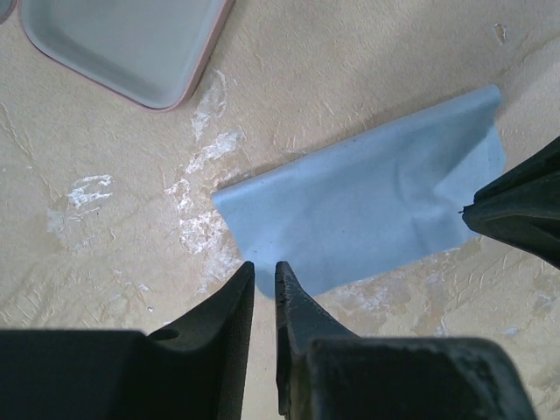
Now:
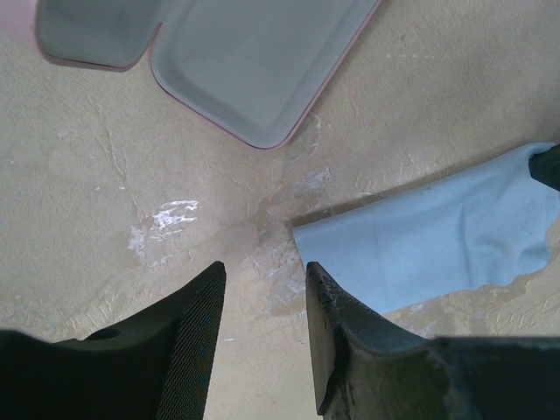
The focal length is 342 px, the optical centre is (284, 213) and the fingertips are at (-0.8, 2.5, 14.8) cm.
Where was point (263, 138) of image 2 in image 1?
[161, 98]
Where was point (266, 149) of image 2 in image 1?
[164, 108]
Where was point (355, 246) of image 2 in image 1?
[283, 210]
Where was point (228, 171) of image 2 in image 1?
[137, 139]
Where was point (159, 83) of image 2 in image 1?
[38, 48]
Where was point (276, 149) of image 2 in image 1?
[175, 108]
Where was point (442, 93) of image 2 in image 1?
[351, 32]
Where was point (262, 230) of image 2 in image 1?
[183, 201]
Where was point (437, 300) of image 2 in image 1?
[384, 265]
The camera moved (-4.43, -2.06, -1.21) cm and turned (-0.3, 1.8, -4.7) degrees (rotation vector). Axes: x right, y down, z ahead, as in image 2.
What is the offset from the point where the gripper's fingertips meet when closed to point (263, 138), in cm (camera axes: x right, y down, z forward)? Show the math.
Match in image 1: (161, 98)
Lens distortion: small
With the camera's turn undone = (161, 98) rotated by (0.3, -1.8, 4.7) degrees = (159, 84)
Parallax in x = 159 - 263 = -104 px
Pixels from centre = 159 - 284 = -125 px
Depth = (focal length * move right - pixels from centre * move ahead) / parallax = (342 * (-4.43) - (-125) * (-1.21)) / (-104) = (-1515.06 - 151.25) / (-104) = -1666.31 / (-104) = 16.0 cm
Right of the camera = (x - centre x) * depth / focal length = (263 - 284) * 16.0 / 342 = -1.0 cm
Down from the camera = (y - centre y) * depth / focal length = (138 - 213) * 16.0 / 342 = -3.5 cm
From the fingertips = (right, down, depth) - fingertips = (-1.0, -3.5, 16.0) - (-0.8, 2.5, 14.8) = (-0.2, -6.0, 1.2) cm
Between the fingers? no
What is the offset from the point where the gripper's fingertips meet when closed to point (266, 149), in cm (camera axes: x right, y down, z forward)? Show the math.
Match in image 1: (164, 108)
Lens distortion: small
With the camera's turn undone = (164, 108) rotated by (0.3, -1.8, 4.7) degrees = (161, 95)
Parallax in x = 161 - 266 = -105 px
Pixels from centre = 161 - 284 = -123 px
Depth = (focal length * move right - pixels from centre * move ahead) / parallax = (342 * (-4.43) - (-123) * (-1.21)) / (-105) = (-1515.06 - 148.83) / (-105) = -1663.89 / (-105) = 15.8 cm
Right of the camera = (x - centre x) * depth / focal length = (266 - 284) * 15.8 / 342 = -0.8 cm
Down from the camera = (y - centre y) * depth / focal length = (149 - 213) * 15.8 / 342 = -3.0 cm
From the fingertips = (right, down, depth) - fingertips = (-0.8, -3.0, 15.8) - (-0.8, 2.5, 14.8) = (0.0, -5.5, 1.0) cm
Between the fingers? no
